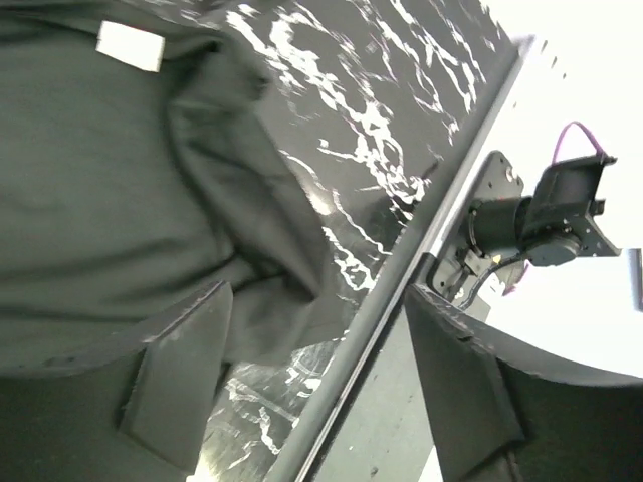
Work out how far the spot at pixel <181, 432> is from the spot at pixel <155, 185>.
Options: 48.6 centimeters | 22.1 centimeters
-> 22.1 centimeters
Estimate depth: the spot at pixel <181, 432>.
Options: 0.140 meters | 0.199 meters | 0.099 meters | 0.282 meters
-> 0.099 meters
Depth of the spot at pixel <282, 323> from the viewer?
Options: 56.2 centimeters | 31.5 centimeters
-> 31.5 centimeters
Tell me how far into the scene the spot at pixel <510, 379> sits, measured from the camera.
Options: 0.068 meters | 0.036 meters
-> 0.068 meters
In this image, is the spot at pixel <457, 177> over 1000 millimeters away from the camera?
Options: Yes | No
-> No
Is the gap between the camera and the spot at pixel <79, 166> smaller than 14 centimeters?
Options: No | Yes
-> No
